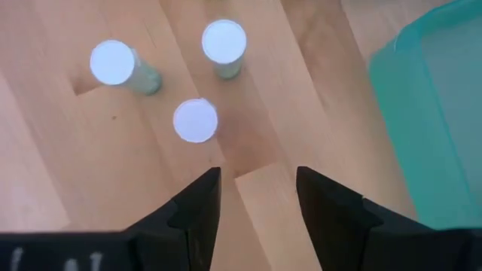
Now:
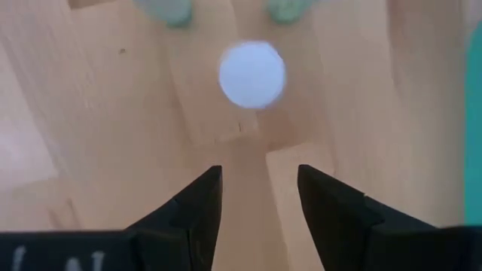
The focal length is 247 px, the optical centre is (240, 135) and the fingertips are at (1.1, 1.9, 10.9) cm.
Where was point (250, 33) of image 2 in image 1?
[206, 90]
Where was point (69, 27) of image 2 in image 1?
[75, 107]
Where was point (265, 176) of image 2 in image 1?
[237, 198]
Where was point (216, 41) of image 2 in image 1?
[181, 100]
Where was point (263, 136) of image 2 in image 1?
[230, 166]
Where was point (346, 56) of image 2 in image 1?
[281, 95]
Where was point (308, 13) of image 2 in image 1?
[244, 69]
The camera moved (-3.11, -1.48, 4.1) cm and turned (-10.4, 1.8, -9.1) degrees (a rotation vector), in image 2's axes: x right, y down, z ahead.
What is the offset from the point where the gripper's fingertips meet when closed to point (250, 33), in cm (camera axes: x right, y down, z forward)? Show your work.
Same point in image 1: (206, 90)
Lens distortion: small
Corrected for the turn = (206, 90) rotated by (10.4, -1.8, 9.1) degrees = (208, 36)
Shift in x = 208 - 250 = -42 px
Pixels from centre = 208 - 240 = -32 px
Depth = (focal length * move right - pixels from centre * move ahead) / shift = (247 * (-3.11) - (-32) * 4.1) / (-42) = (-768.17 - (-131.2)) / (-42) = -636.97 / (-42) = 15.2 cm
Right of the camera = (x - centre x) * depth / focal length = (250 - 240) * 15.2 / 247 = 0.6 cm
Down from the camera = (y - centre y) * depth / focal length = (33 - 135) * 15.2 / 247 = -6.3 cm
Offset = (right, down, depth) - fingertips = (0.6, -6.3, 15.2) - (1.1, 1.9, 10.9) = (-0.5, -8.2, 4.3) cm
Between the fingers? no
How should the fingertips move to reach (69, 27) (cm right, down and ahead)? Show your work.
Same point in image 1: (75, 107)
Lens distortion: small
Corrected for the turn = (75, 107) rotated by (10.4, -1.8, 9.1) degrees = (66, 30)
Shift in x = 66 - 69 = -3 px, too small to triangulate
Depth by eye: about 14.5 cm
Right of the camera: about -10.2 cm
Down from the camera: about -6.5 cm
Offset = (right, down, depth) - fingertips = (-10.2, -6.5, 14.5) - (1.1, 1.9, 10.9) = (-11.3, -8.4, 3.6) cm
Between the fingers? no
